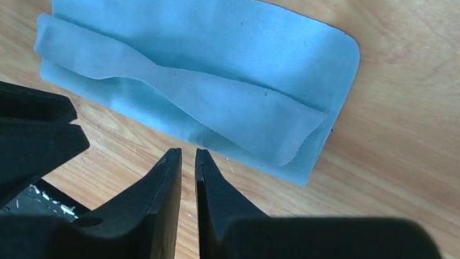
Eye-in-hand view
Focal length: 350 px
(1) How much farther forward along the gripper's pointing direction is the light-blue cloth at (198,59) than the fingertips?
(a) 1.2 inches
(b) 2.0 inches
(c) 0.4 inches
(d) 0.7 inches
Solution: (a) 1.2 inches
(2) How far do I shift left or right to line up with the light-blue cloth?
Solution: Right 0.2 inches.
